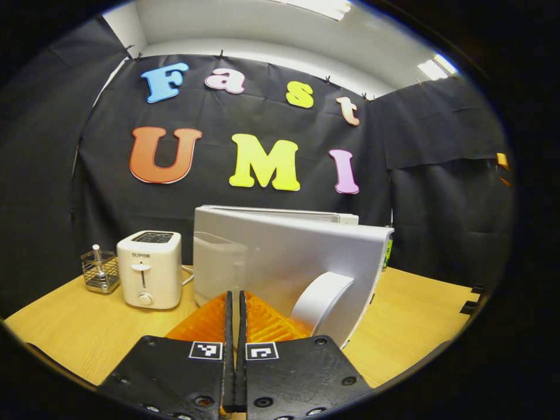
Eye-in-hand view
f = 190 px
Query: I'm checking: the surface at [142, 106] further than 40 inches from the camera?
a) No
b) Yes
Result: a) No
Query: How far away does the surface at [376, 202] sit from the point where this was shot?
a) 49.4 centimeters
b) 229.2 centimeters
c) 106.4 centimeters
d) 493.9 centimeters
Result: c) 106.4 centimeters
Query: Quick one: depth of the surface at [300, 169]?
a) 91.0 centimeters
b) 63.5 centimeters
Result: a) 91.0 centimeters
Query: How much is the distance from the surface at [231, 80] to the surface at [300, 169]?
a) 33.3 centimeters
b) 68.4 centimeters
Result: b) 68.4 centimeters
